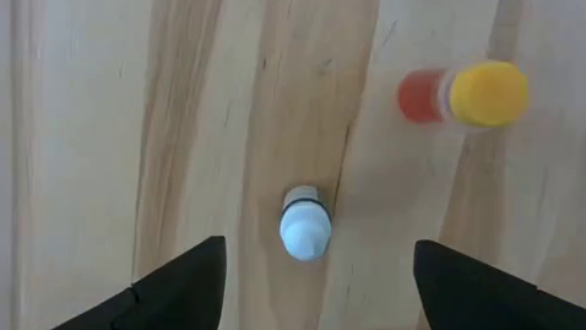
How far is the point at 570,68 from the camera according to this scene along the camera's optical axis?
0.510 ft

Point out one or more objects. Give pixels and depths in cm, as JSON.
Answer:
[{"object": "white-capped bottle", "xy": [305, 221], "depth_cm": 12.8}]

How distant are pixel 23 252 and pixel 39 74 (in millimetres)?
80

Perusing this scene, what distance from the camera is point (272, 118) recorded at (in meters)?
0.162

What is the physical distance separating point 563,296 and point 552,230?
0.104 feet

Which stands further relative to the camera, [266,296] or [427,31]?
[266,296]

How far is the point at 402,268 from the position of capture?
17.1 centimetres

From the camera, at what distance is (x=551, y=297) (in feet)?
0.233

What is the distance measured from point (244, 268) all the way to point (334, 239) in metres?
0.041

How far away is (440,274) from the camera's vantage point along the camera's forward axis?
0.297 ft

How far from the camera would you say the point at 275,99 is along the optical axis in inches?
6.33

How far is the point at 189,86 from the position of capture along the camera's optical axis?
16.1 cm

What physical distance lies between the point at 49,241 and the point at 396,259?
0.154 m

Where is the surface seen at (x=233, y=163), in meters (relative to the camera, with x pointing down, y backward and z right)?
(0.000, -0.165, -0.025)

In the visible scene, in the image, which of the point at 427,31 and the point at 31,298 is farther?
the point at 31,298

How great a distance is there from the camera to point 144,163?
0.166 metres

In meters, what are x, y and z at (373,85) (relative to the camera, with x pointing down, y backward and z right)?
(-0.031, -0.159, 0.031)
